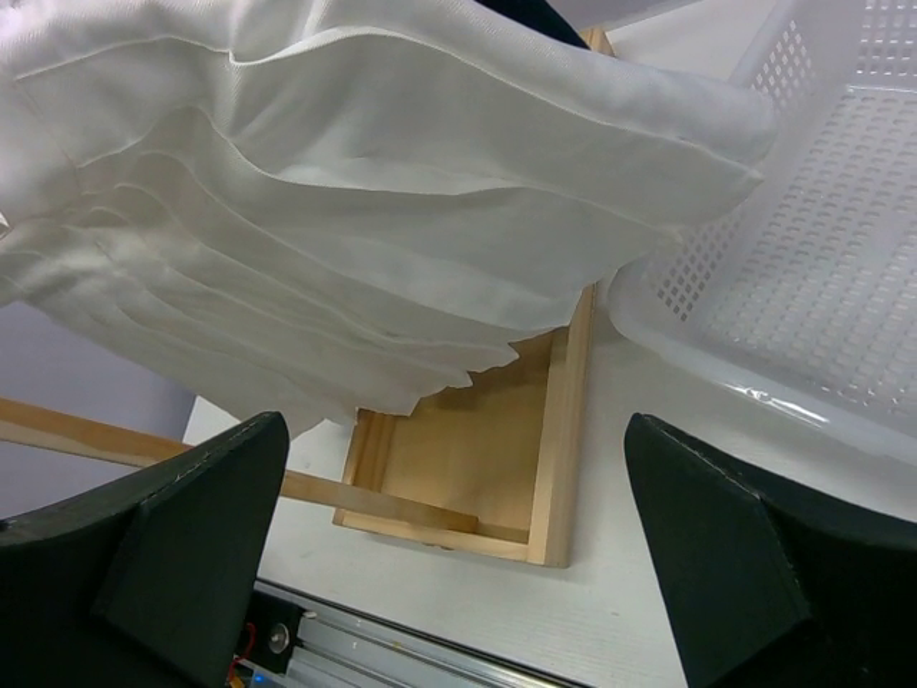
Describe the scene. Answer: A piece of white fabric hangs over a shallow wooden tray or frame on a white surface, with a white perforated plastic basket at the right. Two dark gripper fingers reach in from the lower corners, and a thin wooden strip crosses the left side. A metal rail runs along the bottom edge.
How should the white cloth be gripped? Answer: Pinch a fold gently, without snagging it.
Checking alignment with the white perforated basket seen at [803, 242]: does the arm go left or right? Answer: right
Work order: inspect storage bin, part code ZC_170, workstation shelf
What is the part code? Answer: ZC_170
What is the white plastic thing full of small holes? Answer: It is a perforated plastic basket.
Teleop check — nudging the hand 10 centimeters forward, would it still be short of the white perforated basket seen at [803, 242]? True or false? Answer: True
